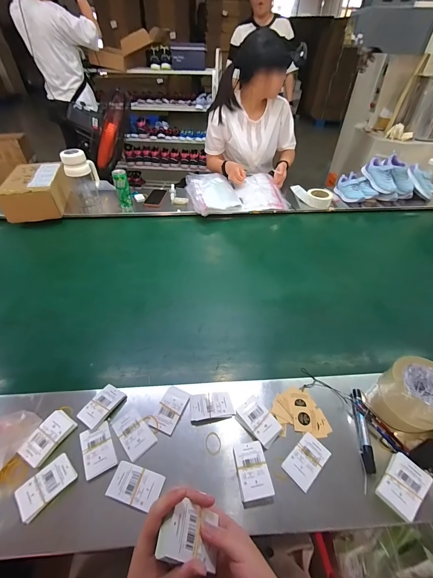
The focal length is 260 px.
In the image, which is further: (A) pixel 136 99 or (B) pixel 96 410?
(A) pixel 136 99

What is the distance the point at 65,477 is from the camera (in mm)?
415

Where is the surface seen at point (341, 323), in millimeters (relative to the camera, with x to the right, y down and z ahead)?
(347, 95, 712)

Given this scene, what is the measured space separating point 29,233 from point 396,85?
1815 mm

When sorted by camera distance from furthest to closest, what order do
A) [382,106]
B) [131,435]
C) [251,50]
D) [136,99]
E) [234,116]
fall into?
[136,99] → [382,106] → [234,116] → [251,50] → [131,435]

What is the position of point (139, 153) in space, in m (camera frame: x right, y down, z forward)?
(-0.673, -1.178, 2.239)

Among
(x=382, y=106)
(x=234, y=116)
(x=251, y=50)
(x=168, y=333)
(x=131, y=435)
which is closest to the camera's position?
(x=131, y=435)

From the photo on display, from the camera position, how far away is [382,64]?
1.279 metres

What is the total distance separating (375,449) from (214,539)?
0.338 metres

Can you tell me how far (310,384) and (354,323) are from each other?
0.251 metres

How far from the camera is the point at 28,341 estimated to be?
26.16 inches

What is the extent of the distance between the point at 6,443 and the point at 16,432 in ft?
0.056

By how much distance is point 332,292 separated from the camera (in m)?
0.754

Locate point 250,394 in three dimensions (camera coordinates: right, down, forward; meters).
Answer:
(0.069, 0.212, 0.520)

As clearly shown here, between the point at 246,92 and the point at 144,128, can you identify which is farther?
the point at 144,128

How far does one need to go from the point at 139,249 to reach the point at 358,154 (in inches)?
50.45

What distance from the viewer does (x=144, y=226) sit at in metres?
1.059

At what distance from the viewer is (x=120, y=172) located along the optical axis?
1.025m

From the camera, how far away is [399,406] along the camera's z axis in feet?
1.391

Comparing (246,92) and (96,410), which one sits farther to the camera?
(246,92)

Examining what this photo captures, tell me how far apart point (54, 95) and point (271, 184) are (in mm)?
1600

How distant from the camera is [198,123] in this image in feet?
6.727

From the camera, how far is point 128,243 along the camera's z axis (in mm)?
962
